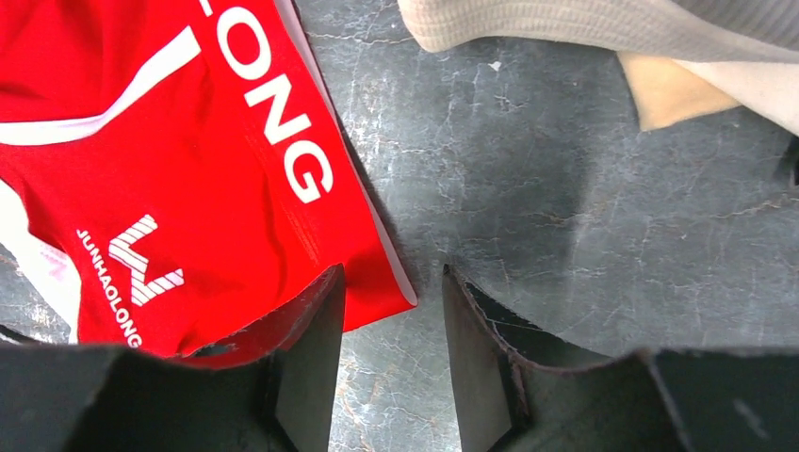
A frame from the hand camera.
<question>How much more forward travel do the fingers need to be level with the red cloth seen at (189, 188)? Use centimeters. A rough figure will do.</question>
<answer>Depth-wise, along the approach, the red cloth seen at (189, 188) lies in front of the fingers by 4 cm.</answer>
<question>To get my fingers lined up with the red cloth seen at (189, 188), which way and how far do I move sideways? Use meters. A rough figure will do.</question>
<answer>Seen from the wrist camera, the red cloth seen at (189, 188) is offset from the fingertips by 0.09 m left.</answer>
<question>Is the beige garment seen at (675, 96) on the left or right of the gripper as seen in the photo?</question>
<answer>Aligning the TCP with the beige garment seen at (675, 96) requires a shift to the right.</answer>
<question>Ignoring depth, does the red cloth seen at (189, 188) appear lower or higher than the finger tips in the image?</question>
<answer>The red cloth seen at (189, 188) is higher in the image.</answer>
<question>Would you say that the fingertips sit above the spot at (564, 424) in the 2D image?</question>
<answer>Yes.</answer>
